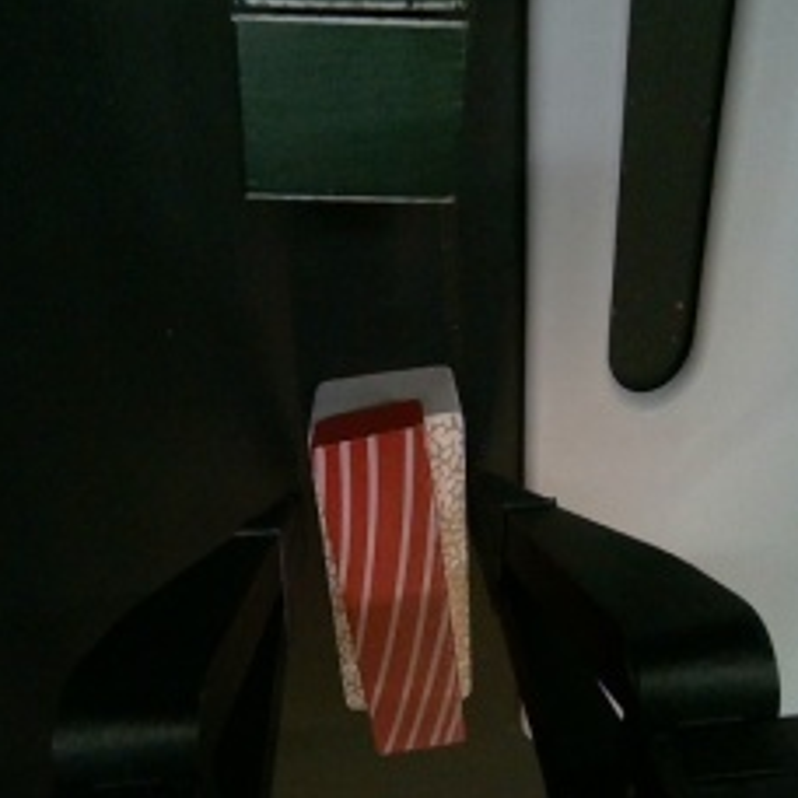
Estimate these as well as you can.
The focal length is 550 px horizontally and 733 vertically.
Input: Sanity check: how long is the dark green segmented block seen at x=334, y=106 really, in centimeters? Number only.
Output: 3.8
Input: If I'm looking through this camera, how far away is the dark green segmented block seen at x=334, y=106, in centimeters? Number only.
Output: 9.5
